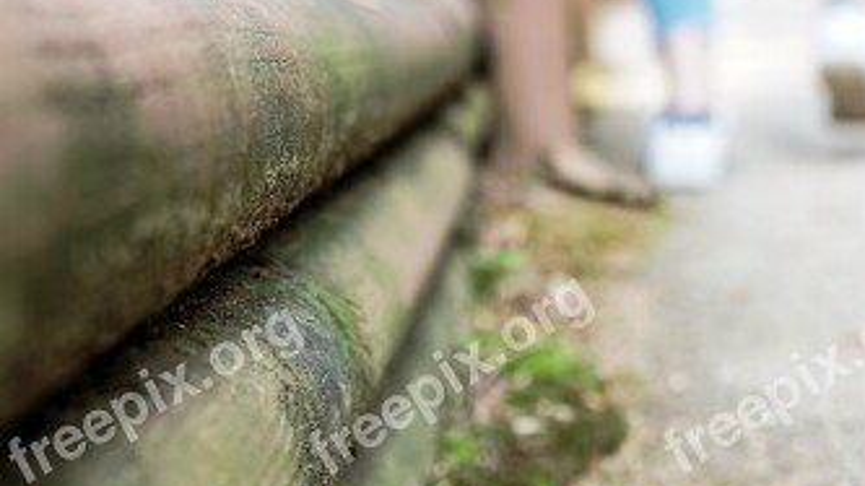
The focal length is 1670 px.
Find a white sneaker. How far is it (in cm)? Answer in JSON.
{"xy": [853, 63], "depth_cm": 181.3}
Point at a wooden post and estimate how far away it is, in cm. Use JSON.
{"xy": [531, 45], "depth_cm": 195.0}
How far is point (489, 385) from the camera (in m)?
1.396
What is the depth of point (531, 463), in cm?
130.6
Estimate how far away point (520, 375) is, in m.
1.417
